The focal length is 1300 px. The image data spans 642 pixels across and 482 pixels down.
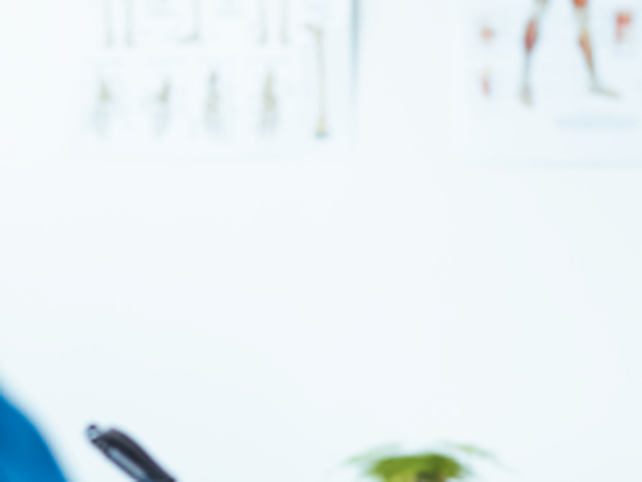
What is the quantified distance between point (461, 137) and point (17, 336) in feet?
2.82

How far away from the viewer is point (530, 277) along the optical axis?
1963 mm

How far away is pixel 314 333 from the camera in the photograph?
2.14m

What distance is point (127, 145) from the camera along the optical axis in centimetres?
224

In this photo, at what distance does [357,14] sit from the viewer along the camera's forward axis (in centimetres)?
206

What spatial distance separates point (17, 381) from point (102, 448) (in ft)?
5.99

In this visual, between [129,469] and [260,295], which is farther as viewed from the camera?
[260,295]

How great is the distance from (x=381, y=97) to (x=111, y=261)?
21.7 inches

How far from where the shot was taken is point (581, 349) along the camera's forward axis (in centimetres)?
193

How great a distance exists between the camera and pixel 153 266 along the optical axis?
225 cm

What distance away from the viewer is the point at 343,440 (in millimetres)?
2131

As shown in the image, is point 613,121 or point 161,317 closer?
point 613,121

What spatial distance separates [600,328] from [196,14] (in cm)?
82

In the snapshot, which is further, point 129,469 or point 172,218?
point 172,218

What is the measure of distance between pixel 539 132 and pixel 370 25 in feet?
1.05

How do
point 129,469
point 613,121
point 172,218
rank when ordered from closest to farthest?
point 129,469 < point 613,121 < point 172,218

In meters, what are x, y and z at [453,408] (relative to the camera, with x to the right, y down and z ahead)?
(0.21, 0.26, 2.04)

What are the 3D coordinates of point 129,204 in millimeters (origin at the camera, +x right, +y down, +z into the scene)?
(-300, -58, 2252)

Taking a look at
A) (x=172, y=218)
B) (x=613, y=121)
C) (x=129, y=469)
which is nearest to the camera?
(x=129, y=469)

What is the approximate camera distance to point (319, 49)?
2080 mm

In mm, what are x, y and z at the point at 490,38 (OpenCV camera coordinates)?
(255, -305, 1961)

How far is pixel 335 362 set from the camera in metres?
2.12

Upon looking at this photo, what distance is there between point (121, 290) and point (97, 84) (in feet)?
1.11
